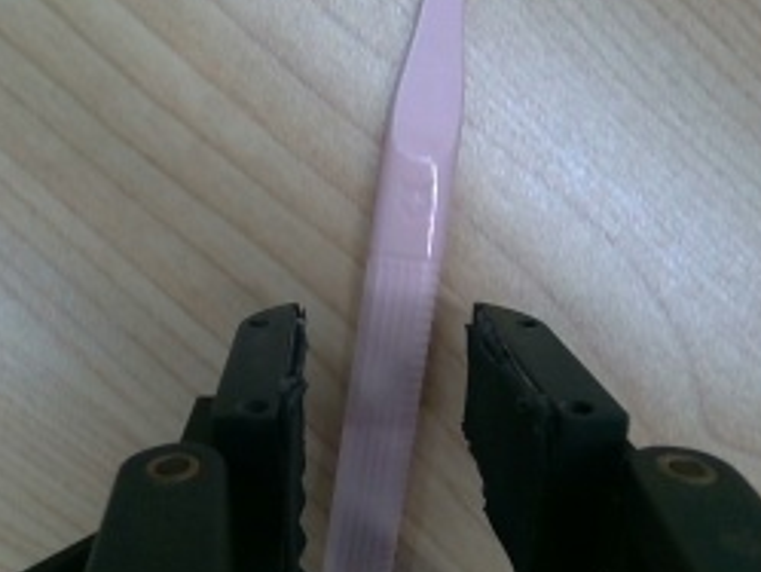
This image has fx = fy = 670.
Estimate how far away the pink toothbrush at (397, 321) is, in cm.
12.3
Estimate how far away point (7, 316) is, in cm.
12.7
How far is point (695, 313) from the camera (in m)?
0.12
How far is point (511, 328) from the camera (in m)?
0.09
